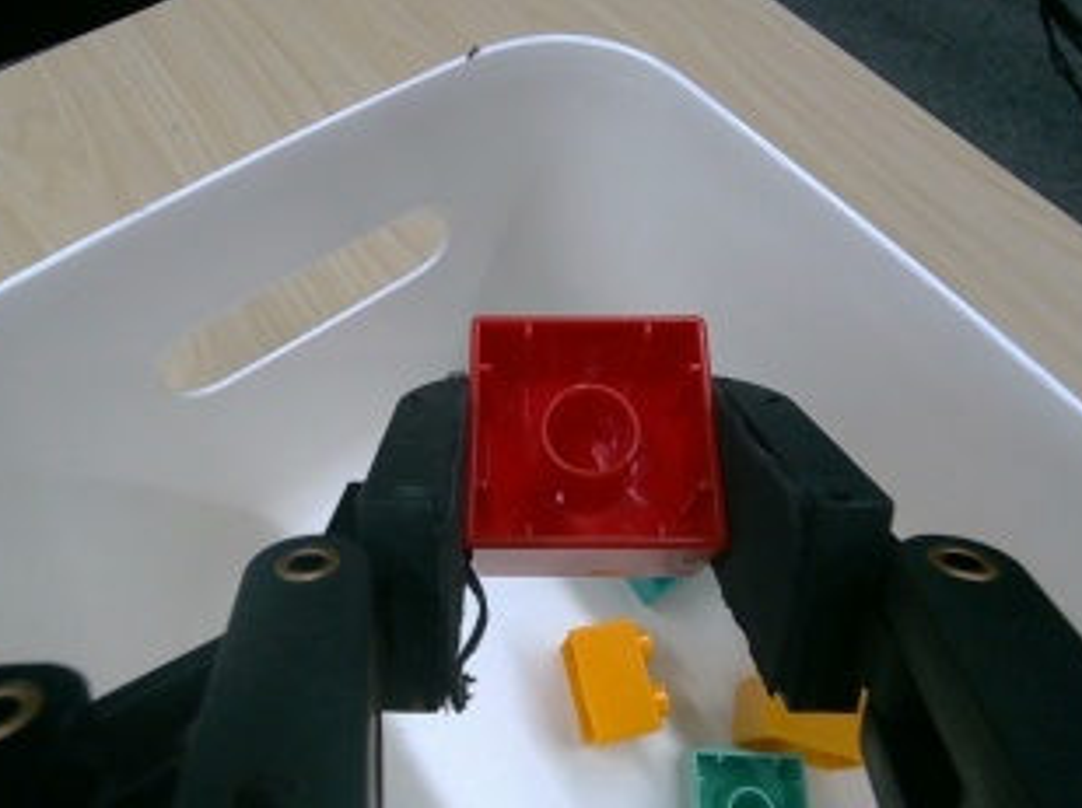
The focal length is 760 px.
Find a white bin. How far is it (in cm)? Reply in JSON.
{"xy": [61, 501], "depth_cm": 17.5}
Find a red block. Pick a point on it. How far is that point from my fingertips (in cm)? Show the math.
Where the fingertips would meet: pixel (580, 432), depth ≈ 11.2 cm
Red block: pixel (590, 449), depth ≈ 9.9 cm
Forward = object depth - fingertip depth = 9.9 - 11.2 = -1.3 cm
Right of the fingertips ≈ 0.0 cm
Down from the fingertips ≈ 0.2 cm
Straight-line distance = sqrt(forward^2 + right^2 + down^2) = sqrt((-1.3)^2 + 0.0^2 + 0.2^2) = 1.3 cm
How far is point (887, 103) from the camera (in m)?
0.37
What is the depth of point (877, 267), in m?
0.15
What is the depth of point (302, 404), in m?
0.23
